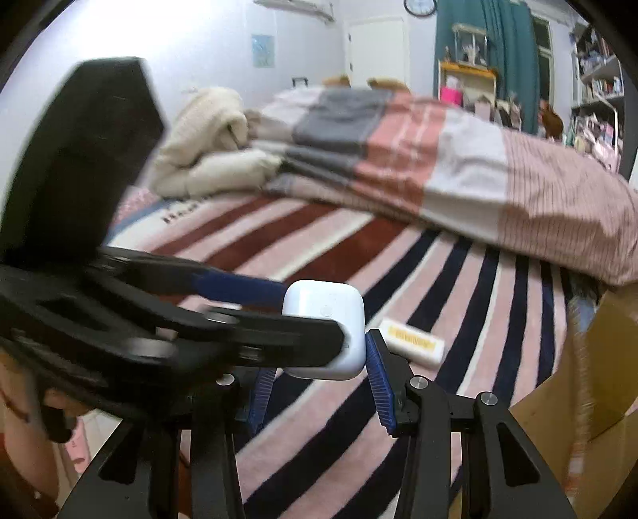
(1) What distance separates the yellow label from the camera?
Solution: Approx. 25.2 centimeters
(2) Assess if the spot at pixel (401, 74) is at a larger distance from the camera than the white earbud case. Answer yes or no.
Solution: Yes
